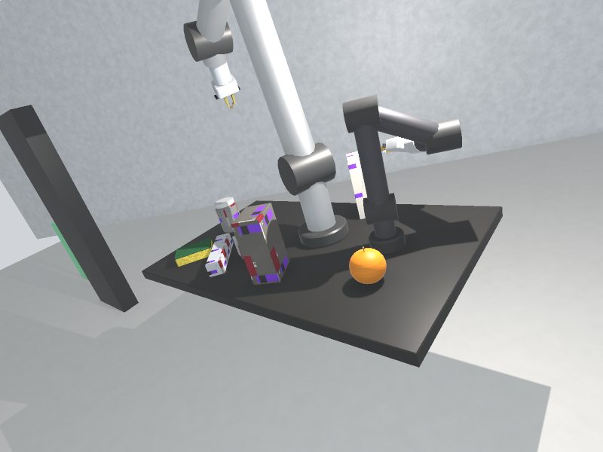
Straight-line distance, the box seen at [261, 243] to the jar seen at [226, 212], in inches? Round it. Number only.
=> 16
For this image, determine the depth of the sponge seen at [193, 252]. Answer in inches. Round it. Number only.
=> 43
Please verify whether the lens is less than 75 in from the jar seen at [226, 212]. Yes or no?
=> Yes
From where this photo was taken, how far away is the box seen at [261, 243], in inches? Round it. Number only.
=> 32
Which of the spot at pixel [472, 367] and the spot at pixel [313, 188] is the camera farther from?
=> spot at pixel [472, 367]
How much distance separates the camera from the spot at pixel [433, 387], in inches? Round it. Number only.
=> 52
Tell me the distance between the camera and the spot at pixel [352, 172]. Answer in inches. Round it. Number only.
=> 39
Is the spot at pixel [231, 260] farther from the camera than the spot at pixel [578, 211]? Yes or no?
=> No
